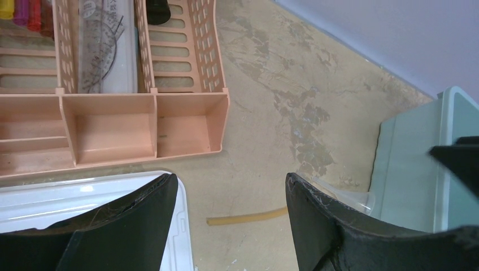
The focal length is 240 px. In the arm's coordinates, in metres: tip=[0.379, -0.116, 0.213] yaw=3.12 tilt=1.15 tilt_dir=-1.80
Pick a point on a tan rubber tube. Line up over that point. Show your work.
Tan rubber tube: pixel (215, 221)
Going straight down, the gripper lands at: (172, 192)
Offset right in the image ~ 0.062 m
Offset up in the image ~ -0.038 m
Image right, in the arm's axes = (cos(yaw), sin(yaw)) = (cos(3.12), sin(3.12)) = (-1.000, 0.022)
Image up, in the arm's axes = (-sin(yaw), cos(yaw)) = (-0.022, -1.000)
Move = offset right * image right + offset up * image up = 0.062 * (-1.000, 0.022) + (-0.038) * (-0.022, -1.000) = (-0.061, 0.039) m
Target = tip + move = (0.379, -0.116) + (-0.061, 0.039) = (0.318, -0.077) m
Length of the move = sqrt((-0.061)**2 + 0.039**2) = 0.072 m
Lined up before moving (within 0.02 m)? 0.072 >= 0.02, so no
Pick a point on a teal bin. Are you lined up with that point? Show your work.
Teal bin: pixel (426, 202)
Going straight down, the gripper lands at: (172, 192)
Offset right in the image ~ 0.355 m
Offset up in the image ~ -0.012 m
Image right, in the arm's axes = (cos(yaw), sin(yaw)) = (cos(3.12), sin(3.12)) = (-1.000, 0.022)
Image up, in the arm's axes = (-sin(yaw), cos(yaw)) = (-0.022, -1.000)
Move = offset right * image right + offset up * image up = 0.355 * (-1.000, 0.022) + (-0.012) * (-0.022, -1.000) = (-0.355, 0.020) m
Target = tip + move = (0.379, -0.116) + (-0.355, 0.020) = (0.024, -0.096) m
Length of the move = sqrt((-0.355)**2 + 0.020**2) = 0.356 m
Lined up (within 0.02 m)? 0.356 >= 0.02, so no
